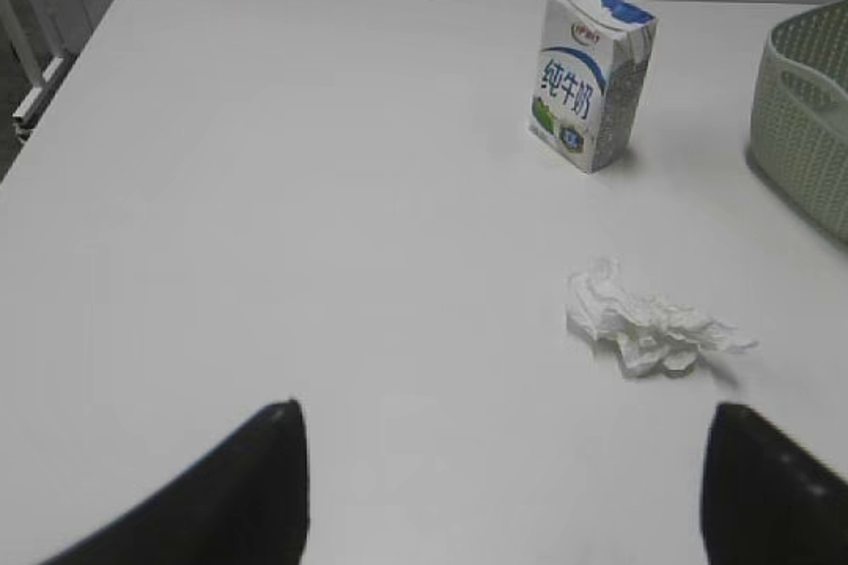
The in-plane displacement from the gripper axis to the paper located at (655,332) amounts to 8.1 centimeters to the right and 10.5 centimeters down.
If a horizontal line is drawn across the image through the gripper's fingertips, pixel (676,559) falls below it.
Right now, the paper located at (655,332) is 28.3 centimeters from the gripper tips.
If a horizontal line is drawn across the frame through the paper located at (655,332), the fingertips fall below it.
